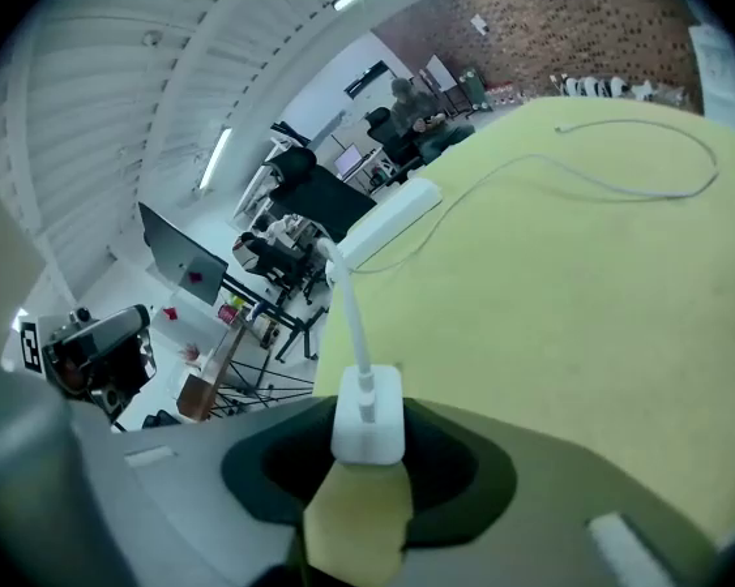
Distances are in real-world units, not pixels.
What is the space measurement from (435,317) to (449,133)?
2077 mm

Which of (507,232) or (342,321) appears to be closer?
(507,232)

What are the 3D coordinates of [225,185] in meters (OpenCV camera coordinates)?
(-3.132, -2.384, 3.545)

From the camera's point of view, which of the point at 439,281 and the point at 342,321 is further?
the point at 342,321

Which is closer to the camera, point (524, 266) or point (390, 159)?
point (524, 266)

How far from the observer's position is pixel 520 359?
0.09 metres

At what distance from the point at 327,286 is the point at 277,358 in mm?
1075

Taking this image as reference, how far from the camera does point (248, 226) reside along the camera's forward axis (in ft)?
12.42

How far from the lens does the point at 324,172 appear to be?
0.99m

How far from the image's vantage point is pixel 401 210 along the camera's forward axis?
26.6cm

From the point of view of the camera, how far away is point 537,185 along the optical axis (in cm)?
15.1

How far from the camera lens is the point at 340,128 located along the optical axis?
11.677ft

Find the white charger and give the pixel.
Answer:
(371, 420)

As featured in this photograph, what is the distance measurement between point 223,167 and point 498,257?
190.29 inches

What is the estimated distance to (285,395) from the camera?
171.7 centimetres

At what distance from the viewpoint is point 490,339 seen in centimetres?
11.4

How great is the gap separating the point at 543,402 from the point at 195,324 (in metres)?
2.85

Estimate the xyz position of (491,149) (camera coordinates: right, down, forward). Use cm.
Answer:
(20.6, -24.5, 25.7)
